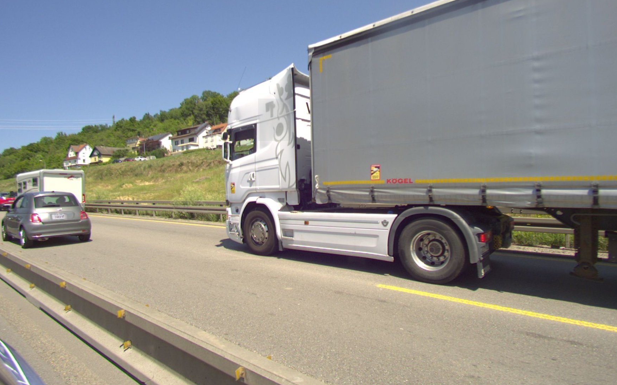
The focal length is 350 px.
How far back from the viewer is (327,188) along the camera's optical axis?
6456 mm

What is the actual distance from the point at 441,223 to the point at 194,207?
13.3 meters

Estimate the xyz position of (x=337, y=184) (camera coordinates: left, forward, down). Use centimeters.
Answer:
(-52, 637, -14)

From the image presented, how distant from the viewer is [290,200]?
6976 mm

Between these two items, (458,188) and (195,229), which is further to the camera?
(195,229)

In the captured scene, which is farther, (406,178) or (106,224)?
(106,224)

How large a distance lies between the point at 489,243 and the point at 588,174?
1.43 meters

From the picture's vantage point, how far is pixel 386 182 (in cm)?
570

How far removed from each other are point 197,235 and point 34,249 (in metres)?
4.35

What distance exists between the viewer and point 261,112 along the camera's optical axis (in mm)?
7688

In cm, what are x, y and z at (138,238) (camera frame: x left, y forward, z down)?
(541, 1099, 141)

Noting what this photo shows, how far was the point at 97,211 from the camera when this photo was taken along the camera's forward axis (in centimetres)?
914

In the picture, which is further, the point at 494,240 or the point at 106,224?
the point at 106,224

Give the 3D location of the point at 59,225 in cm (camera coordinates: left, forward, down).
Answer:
(596, 820, 76)

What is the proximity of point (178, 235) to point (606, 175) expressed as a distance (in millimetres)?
10734

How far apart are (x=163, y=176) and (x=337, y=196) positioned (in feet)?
245

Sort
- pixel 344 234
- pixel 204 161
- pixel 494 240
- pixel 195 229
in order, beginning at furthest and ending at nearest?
pixel 204 161 → pixel 195 229 → pixel 344 234 → pixel 494 240

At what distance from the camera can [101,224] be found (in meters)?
8.97

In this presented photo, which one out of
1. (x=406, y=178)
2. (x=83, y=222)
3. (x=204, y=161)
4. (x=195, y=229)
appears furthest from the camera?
(x=204, y=161)

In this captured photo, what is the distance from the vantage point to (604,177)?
413cm

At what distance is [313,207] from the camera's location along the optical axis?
6745 millimetres

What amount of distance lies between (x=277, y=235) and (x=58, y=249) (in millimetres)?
6230

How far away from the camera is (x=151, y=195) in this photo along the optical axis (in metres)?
41.3
